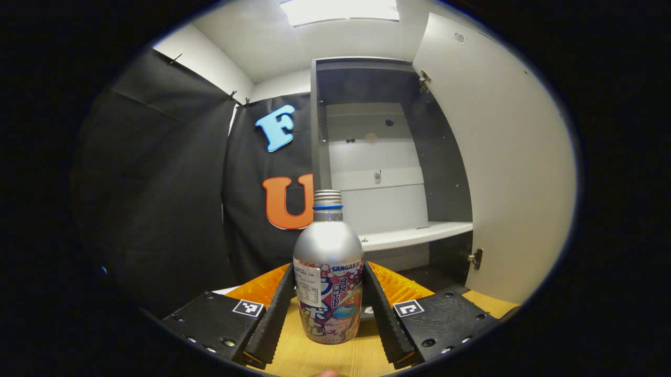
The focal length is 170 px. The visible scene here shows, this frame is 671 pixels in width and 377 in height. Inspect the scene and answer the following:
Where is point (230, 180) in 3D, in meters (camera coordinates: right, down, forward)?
(-0.556, -0.060, 0.784)

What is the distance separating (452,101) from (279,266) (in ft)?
3.060

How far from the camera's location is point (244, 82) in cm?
137.6

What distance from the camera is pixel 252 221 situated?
0.738 meters

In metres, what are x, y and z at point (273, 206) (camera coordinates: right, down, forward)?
(-0.279, 0.082, 0.743)

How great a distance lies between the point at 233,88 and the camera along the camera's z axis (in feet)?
3.979

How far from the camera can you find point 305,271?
107mm

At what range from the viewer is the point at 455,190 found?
0.355 m

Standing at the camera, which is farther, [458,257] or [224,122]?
[224,122]

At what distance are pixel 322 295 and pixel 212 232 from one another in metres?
0.797

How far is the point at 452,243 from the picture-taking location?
35.4cm

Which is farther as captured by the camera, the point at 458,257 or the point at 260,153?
the point at 260,153

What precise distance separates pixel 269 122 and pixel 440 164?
0.935 m

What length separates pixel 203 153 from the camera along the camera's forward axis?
0.654 meters

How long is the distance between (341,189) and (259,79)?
2145mm

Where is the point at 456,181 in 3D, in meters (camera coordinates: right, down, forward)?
(0.314, -0.025, 0.347)

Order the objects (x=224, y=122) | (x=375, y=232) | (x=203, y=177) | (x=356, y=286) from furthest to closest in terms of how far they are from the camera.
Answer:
(x=224, y=122)
(x=203, y=177)
(x=375, y=232)
(x=356, y=286)

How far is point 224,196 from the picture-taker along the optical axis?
0.763 m

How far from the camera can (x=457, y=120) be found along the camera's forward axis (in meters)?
0.281

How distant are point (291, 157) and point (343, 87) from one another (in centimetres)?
46.2

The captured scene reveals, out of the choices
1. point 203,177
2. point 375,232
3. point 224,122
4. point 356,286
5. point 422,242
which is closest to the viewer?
point 356,286

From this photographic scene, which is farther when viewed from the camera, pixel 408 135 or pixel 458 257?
pixel 408 135

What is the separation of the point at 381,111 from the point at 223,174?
0.883 m
